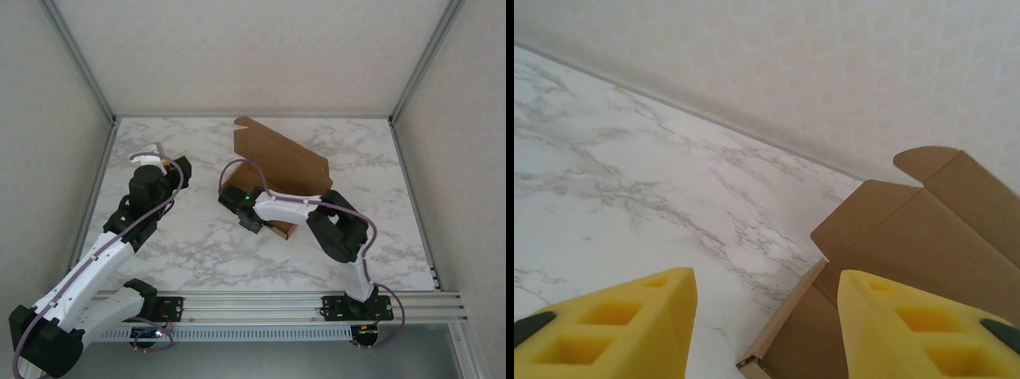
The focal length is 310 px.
Could you tell me how far apart the paper box at (x=909, y=261) and the spot at (x=817, y=21) really are?
A. 7.7 cm
B. 16.5 cm
C. 35.3 cm

C

Which object lies further away from the lens, the spot at (x=734, y=133) or the paper box at (x=909, y=261)?
A. the spot at (x=734, y=133)
B. the paper box at (x=909, y=261)

A

Does the spot at (x=810, y=75) appear closer to the camera than the spot at (x=753, y=336) in this picture?
A. Yes
B. No

B

Give me the depth of the spot at (x=807, y=107).
A. 93.8 cm
B. 56.3 cm

B

How far is the spot at (x=810, y=75) located from the spot at (x=807, y=107)?
A. 11.4 cm
B. 6.4 cm

B

